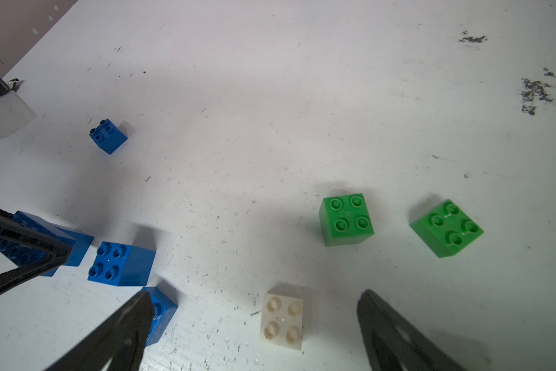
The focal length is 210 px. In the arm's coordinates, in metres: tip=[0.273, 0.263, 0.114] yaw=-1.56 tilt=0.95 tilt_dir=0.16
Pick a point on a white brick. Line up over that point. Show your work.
White brick: pixel (282, 321)
Spot straight below the gripper: (276, 299)
Offset right in the image ≈ 0.005 m
Offset up in the image ≈ -0.014 m
Image right, in the arm's axes = (cos(yaw), sin(yaw)) = (cos(-1.56), sin(-1.56)) = (0.011, -1.000)
Image up, in the arm's axes = (-sin(yaw), cos(yaw)) = (1.000, 0.011)
Move = offset right × image right + offset up × image up = 0.005 × (0.011, -1.000) + (-0.014) × (1.000, 0.011) = (-0.014, -0.005) m
New position = tip + move = (0.273, 0.263) + (-0.014, -0.005) = (0.259, 0.258) m
Length of the move = √((-0.014)² + (-0.005)²) = 0.015 m
Lined up to begin with (within 0.02 m)? 0.015 < 0.02, so yes
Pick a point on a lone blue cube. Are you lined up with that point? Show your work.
Lone blue cube: pixel (107, 136)
Spot straight below the gripper: (276, 299)
Offset right in the image ≈ -0.214 m
Offset up in the image ≈ 0.172 m
Image right, in the arm's axes = (cos(yaw), sin(yaw)) = (cos(-1.56), sin(-1.56)) = (0.011, -1.000)
Image up, in the arm's axes = (-sin(yaw), cos(yaw)) = (1.000, 0.011)
Move = offset right × image right + offset up × image up = -0.214 × (0.011, -1.000) + 0.172 × (1.000, 0.011) = (0.170, 0.216) m
New position = tip + move = (0.273, 0.263) + (0.170, 0.216) = (0.443, 0.479) m
Length of the move = √(0.170² + 0.216²) = 0.275 m
Lined up (within 0.02 m)? 0.275 ≥ 0.02, so no
